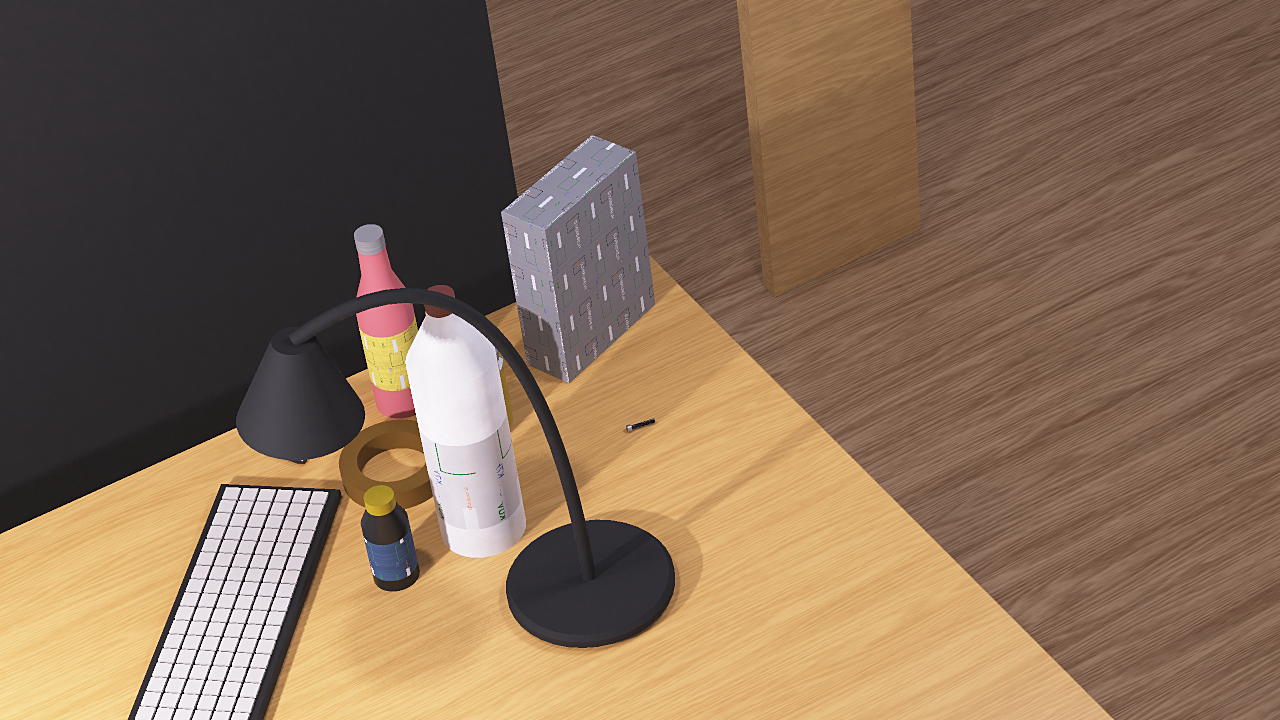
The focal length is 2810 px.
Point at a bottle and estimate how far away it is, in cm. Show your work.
Pixel: (465, 434)
Edges: (421, 437), (507, 421)
Size in pixels = √((507 − 421)² + (437 − 421)²) = 87 px
Real size ≈ 8.6 cm
Depth = focal length × real size / size in pixels = 2810 × 8.6 / 87 = 277.8 cm
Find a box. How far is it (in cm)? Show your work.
Pixel: (579, 257)
Edges: (565, 157), (591, 362)
Size in pixels = √((591 − 565)² + (362 − 157)²) = 207 px
Real size ≈ 23.1 cm
Depth = focal length × real size / size in pixels = 2810 × 23.1 / 207 = 313.6 cm
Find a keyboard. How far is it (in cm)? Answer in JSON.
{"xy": [238, 605], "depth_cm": 280.4}
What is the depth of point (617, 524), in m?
2.834
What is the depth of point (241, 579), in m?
2.831
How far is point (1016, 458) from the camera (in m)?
4.129
